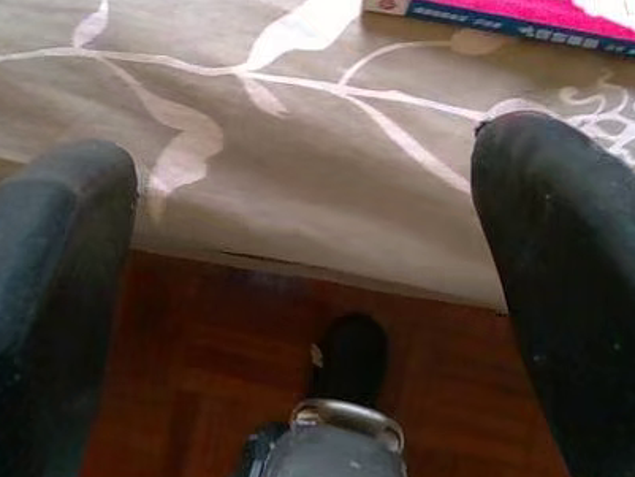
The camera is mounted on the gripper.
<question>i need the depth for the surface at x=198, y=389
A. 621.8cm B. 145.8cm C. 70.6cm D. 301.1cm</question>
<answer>C</answer>
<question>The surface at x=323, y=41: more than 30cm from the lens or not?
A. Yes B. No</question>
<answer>B</answer>
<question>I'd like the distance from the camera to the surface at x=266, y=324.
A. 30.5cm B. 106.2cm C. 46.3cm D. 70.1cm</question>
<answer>D</answer>
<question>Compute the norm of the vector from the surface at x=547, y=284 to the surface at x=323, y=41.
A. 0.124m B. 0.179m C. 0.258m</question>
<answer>B</answer>
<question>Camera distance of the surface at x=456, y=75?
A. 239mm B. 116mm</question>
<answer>A</answer>
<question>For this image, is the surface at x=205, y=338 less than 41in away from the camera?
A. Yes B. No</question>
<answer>A</answer>
